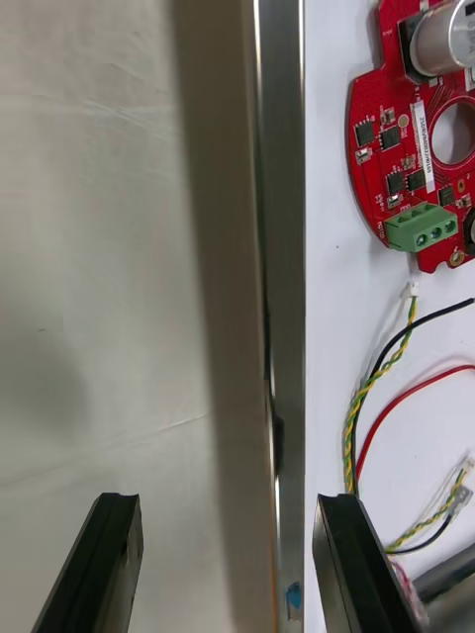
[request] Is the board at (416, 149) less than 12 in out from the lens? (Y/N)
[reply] Y
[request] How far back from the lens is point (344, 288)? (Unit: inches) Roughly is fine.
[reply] 6 in
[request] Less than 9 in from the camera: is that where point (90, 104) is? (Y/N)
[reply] Y
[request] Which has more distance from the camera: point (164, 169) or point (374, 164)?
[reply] point (374, 164)
